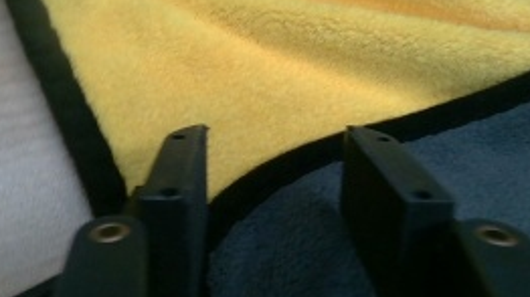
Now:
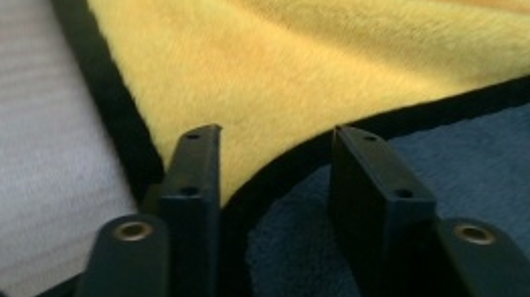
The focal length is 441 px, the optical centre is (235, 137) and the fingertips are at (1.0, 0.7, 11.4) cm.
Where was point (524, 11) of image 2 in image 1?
[498, 23]
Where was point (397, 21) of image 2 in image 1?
[366, 34]
